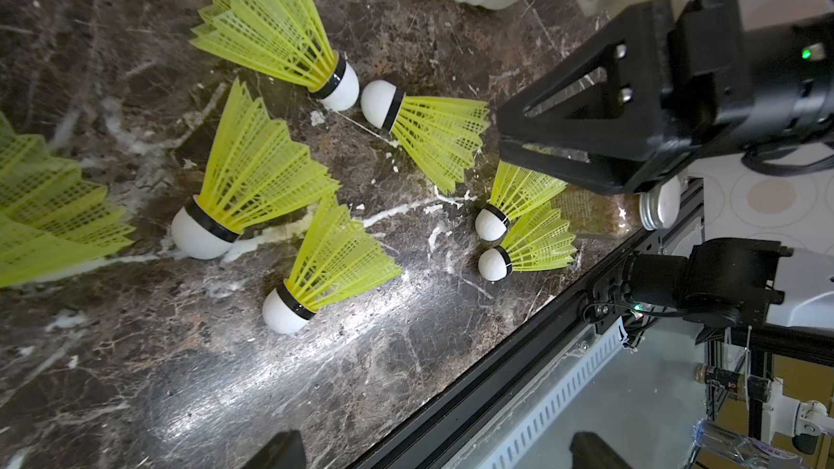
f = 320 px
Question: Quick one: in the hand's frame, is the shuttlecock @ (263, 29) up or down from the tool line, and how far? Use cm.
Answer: up 11.1

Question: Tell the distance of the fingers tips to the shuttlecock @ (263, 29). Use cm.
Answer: 17.4

